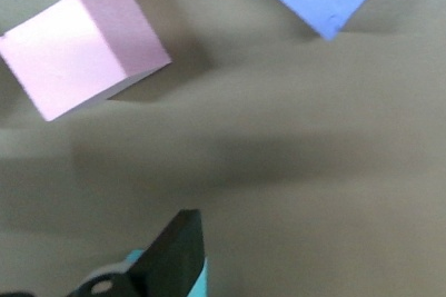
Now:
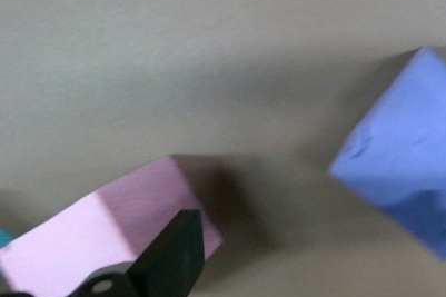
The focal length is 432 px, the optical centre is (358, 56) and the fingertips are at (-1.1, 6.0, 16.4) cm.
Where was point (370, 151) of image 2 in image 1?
out of view
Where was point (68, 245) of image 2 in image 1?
[55, 33]
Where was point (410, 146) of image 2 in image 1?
out of view
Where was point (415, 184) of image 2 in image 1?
out of view
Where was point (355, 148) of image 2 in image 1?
out of view
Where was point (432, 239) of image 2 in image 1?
[321, 24]
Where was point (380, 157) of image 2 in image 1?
out of view
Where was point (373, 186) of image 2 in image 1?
out of view
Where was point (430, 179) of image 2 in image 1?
out of view
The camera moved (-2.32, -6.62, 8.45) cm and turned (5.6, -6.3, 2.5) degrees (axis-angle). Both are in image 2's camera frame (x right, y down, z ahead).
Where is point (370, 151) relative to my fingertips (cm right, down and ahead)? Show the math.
Match in image 1: out of view, so can't triangulate
Depth by eye ≈ 17.1 cm
Right of the camera = (x − centre x) × depth ÷ focal length = (370 − 358) × 17.1 ÷ 432 = 0.5 cm
Down from the camera = (y − centre y) × depth ÷ focal length = (151 − 56) × 17.1 ÷ 432 = 3.8 cm
Offset = (right, down, depth) − fingertips = (0.5, 3.8, 17.1) − (-1.1, 6.0, 16.4) = (1.6, -2.2, 0.7) cm
Between the fingers? no
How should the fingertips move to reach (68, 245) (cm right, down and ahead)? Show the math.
Match in image 1: (55, 33)
Lens distortion: small
Corrected for the turn = (55, 33) rotated by (-5.6, 6.3, -2.5) degrees = (121, 87)
Shift in y = 87 − 245 = -158 px
Pixels from centre = 87 − 56 = 31 px
Depth = (focal length × move down − pixels from centre × move ahead) ÷ shift = (432 × (-6.62) − 31 × 8.45) ÷ (-158) = (-2859.84 − 261.95) ÷ (-158) = -3121.79 ÷ (-158) = 19.8 cm
Right of the camera ≈ -13.5 cm
Down from the camera ≈ 8.7 cm
Offset = (right, down, depth) − fingertips = (-13.5, 8.7, 19.8) − (-1.1, 6.0, 16.4) = (-12.4, 2.7, 3.4) cm
Between the fingers? no
